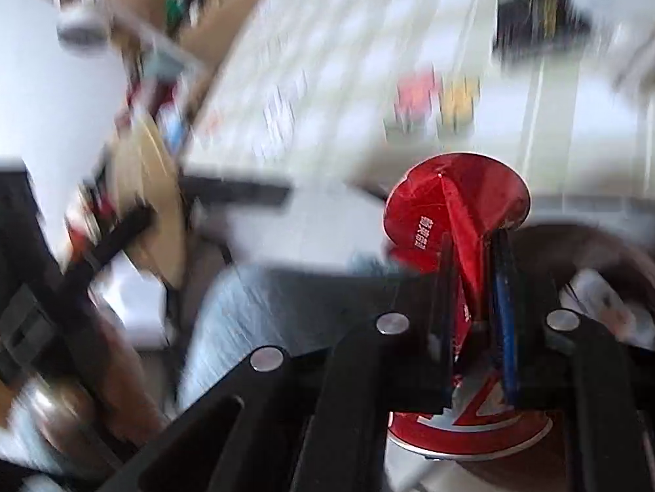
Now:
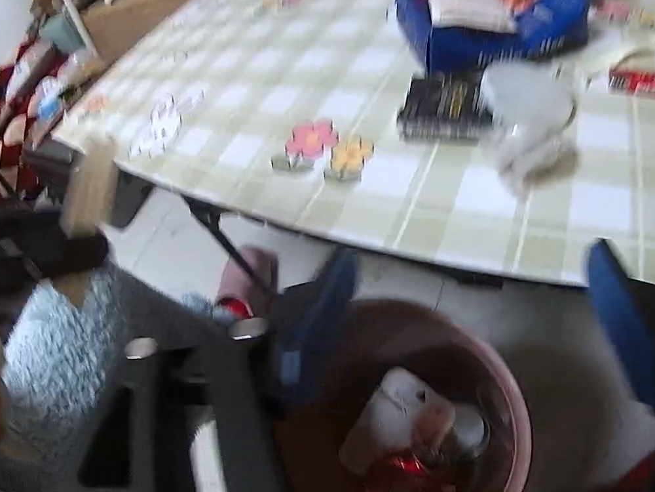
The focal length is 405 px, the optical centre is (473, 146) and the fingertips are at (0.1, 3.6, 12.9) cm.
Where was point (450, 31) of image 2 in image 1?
out of view
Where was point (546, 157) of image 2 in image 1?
out of view
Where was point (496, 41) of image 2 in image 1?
out of view
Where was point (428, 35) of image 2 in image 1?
out of view
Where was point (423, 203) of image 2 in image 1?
[541, 138]
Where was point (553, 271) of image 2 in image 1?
out of view
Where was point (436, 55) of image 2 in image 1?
out of view
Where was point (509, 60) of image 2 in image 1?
out of view
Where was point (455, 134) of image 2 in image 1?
[556, 54]
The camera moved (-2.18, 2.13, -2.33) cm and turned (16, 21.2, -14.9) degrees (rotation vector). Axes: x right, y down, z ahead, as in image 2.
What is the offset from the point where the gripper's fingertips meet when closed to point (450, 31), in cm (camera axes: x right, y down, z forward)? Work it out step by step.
Same point in image 1: out of view, so can't triangulate
Depth ≈ 29.7 cm
Right of the camera ≈ -1.7 cm
Down from the camera ≈ -8.7 cm
From the fingertips = (right, down, depth) − fingertips = (-1.7, -8.7, 29.7) − (0.1, 3.6, 12.9) = (-1.8, -12.3, 16.8) cm
Between the fingers? no
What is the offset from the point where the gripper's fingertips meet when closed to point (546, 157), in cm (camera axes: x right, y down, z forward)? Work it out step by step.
Same point in image 1: out of view, so can't triangulate
Depth ≈ 24.2 cm
Right of the camera = (x − centre x) × depth / focal length = (546 − 473) × 24.2 / 405 = 4.4 cm
Down from the camera = (y − centre y) × depth / focal length = (157 − 146) × 24.2 / 405 = 0.7 cm
From the fingertips = (right, down, depth) − fingertips = (4.4, 0.7, 24.2) − (0.1, 3.6, 12.9) = (4.3, -2.9, 11.3) cm
Between the fingers? no
